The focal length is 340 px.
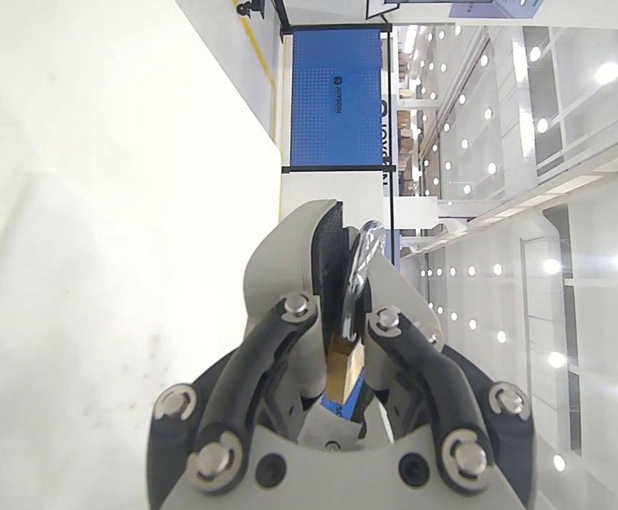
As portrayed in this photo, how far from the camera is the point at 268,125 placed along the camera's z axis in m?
2.981

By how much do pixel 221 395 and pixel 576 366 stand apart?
5279mm

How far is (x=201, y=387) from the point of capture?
0.085 metres

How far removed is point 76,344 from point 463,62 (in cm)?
650.9

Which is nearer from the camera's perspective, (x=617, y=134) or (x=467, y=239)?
(x=617, y=134)

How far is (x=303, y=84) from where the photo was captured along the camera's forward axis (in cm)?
320.7

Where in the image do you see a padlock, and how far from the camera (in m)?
(343, 367), 0.126 m

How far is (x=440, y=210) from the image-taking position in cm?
525.6

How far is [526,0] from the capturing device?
2.417 metres

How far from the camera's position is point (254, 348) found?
88 mm

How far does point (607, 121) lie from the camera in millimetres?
3136

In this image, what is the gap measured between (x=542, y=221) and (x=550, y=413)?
2668 millimetres

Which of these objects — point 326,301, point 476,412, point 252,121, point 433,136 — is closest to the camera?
point 476,412

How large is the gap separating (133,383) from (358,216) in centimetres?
293.9

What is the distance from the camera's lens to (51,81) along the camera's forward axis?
7.70 inches

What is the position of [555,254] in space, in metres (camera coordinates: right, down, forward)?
(3.352, 0.010, 4.223)

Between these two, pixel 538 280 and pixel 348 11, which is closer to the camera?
pixel 348 11

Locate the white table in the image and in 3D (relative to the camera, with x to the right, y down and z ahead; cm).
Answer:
[53, 215], at (-14.8, -2.3, 20.7)

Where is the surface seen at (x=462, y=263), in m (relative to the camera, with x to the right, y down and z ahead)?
(2.955, 0.179, 6.246)
